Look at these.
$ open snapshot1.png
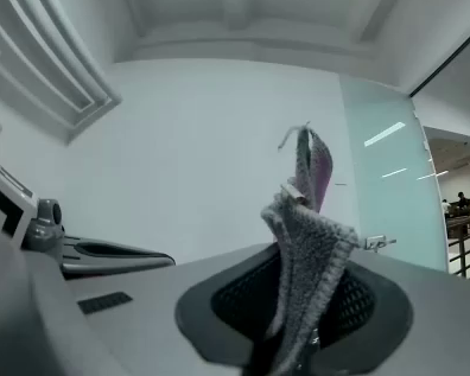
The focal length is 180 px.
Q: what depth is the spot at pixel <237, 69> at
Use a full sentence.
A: The z-distance from the camera to the spot at pixel <237, 69> is 1344 millimetres.
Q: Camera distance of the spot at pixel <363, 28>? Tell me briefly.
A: The spot at pixel <363, 28> sits 1305 millimetres from the camera.
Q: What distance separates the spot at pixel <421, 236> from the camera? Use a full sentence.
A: The photo places the spot at pixel <421, 236> at a depth of 881 millimetres.
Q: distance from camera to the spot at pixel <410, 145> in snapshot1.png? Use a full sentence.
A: From the look of it, the spot at pixel <410, 145> in snapshot1.png is 1004 millimetres from the camera.
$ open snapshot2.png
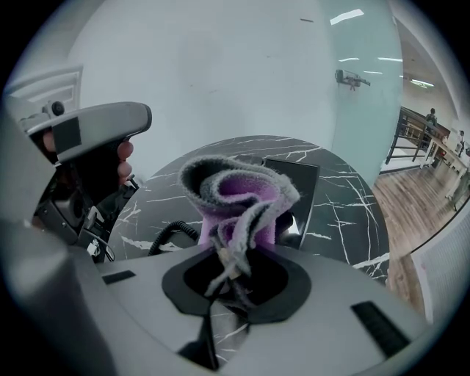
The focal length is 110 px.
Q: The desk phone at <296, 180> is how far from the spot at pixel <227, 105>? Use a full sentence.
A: A string stretched from the spot at pixel <227, 105> to the desk phone at <296, 180> would measure 705 millimetres.
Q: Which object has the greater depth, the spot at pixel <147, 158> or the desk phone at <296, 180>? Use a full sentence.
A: In terms of distance to the camera, between the spot at pixel <147, 158> and the desk phone at <296, 180> the larger belongs to the spot at pixel <147, 158>.
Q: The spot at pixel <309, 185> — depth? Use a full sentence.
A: Looking through the camera, the spot at pixel <309, 185> is about 110 millimetres away.
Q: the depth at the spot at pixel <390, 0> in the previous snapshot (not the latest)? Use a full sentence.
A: The estimated depth of the spot at pixel <390, 0> in the previous snapshot (not the latest) from the camera is 848 millimetres.
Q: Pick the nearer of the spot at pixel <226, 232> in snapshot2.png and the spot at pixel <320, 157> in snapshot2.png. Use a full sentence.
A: Between the spot at pixel <320, 157> in snapshot2.png and the spot at pixel <226, 232> in snapshot2.png, the nearer to the camera turns out to be the spot at pixel <226, 232> in snapshot2.png.
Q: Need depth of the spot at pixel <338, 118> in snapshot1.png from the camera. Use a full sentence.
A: The camera's distance to the spot at pixel <338, 118> in snapshot1.png comes out to 1175 millimetres.
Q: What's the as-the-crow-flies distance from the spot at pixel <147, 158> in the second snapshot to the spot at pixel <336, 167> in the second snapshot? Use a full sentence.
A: The spot at pixel <336, 167> in the second snapshot lies at a distance from the spot at pixel <147, 158> in the second snapshot of about 1275 millimetres.
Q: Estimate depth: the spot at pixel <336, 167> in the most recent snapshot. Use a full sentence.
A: The spot at pixel <336, 167> in the most recent snapshot has a depth from the camera of 245 millimetres.
